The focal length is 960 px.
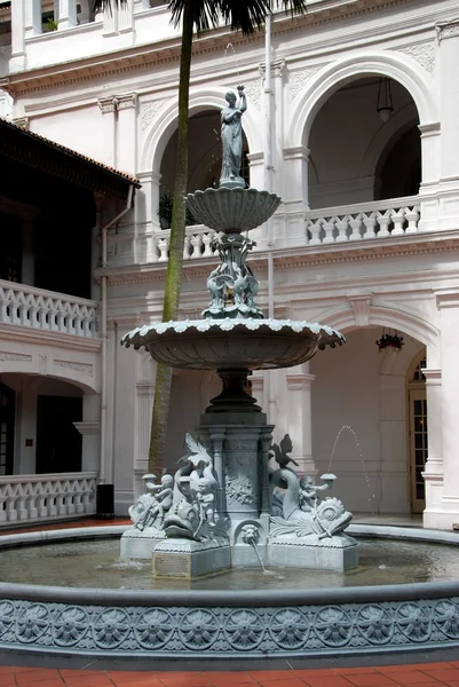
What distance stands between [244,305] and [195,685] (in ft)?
13.1

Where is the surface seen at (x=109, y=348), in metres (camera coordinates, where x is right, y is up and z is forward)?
(-2.42, -0.10, 19.27)

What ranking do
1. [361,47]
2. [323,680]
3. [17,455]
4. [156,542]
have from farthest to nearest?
1. [17,455]
2. [361,47]
3. [156,542]
4. [323,680]

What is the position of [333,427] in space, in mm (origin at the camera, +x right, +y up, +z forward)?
(2136, -1725, 19625)

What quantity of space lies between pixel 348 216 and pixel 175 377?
21.0ft

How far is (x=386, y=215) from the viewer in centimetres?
1666

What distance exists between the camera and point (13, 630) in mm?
6355

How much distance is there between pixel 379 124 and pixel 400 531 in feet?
38.3

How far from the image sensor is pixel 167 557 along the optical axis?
298 inches

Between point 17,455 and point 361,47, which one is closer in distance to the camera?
point 361,47

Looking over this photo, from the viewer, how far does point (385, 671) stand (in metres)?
5.89

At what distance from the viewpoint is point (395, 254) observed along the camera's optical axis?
54.0 feet

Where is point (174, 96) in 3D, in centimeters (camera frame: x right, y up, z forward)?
(-111, 497, 1927)

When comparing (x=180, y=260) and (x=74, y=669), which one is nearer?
(x=74, y=669)

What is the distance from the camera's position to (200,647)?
19.8 ft

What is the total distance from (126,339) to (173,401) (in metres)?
13.3

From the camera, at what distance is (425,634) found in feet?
20.4

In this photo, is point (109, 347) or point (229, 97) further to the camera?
point (109, 347)

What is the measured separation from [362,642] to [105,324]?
45.1ft

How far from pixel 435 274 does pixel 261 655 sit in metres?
11.0

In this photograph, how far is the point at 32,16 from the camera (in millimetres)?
21453

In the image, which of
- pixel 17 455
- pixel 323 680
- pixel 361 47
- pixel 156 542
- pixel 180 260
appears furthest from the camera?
pixel 17 455

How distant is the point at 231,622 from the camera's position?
19.8 ft
